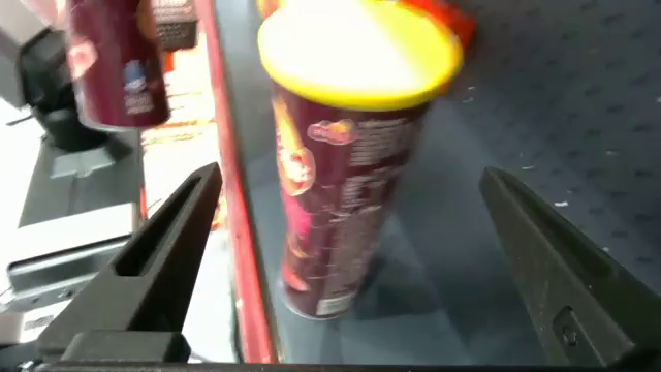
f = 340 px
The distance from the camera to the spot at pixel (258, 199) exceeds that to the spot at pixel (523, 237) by 236 millimetres.
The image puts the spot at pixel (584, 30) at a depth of 284 millimetres.
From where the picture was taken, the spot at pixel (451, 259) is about 306 millimetres away.
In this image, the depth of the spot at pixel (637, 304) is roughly 68 millimetres.
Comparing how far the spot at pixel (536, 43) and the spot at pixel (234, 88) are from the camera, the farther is the spot at pixel (234, 88).
